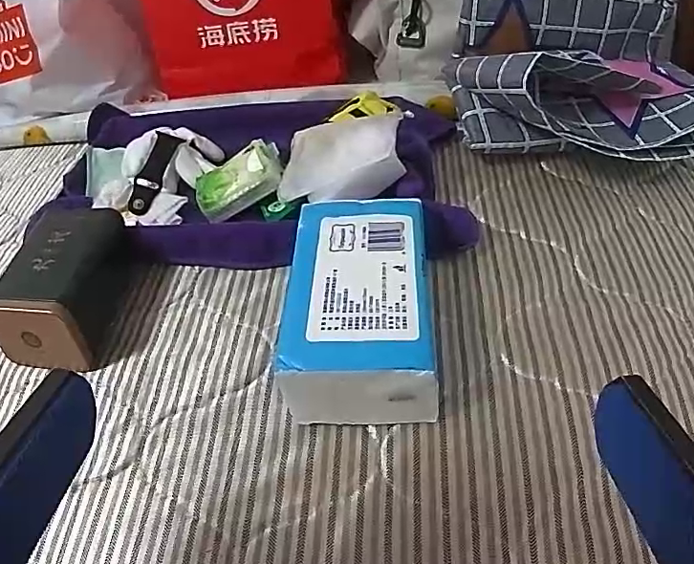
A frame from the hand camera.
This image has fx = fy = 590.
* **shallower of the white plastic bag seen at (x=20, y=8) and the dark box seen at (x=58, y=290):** The dark box
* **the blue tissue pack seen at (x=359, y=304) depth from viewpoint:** 349mm
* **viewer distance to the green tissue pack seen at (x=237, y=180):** 503mm
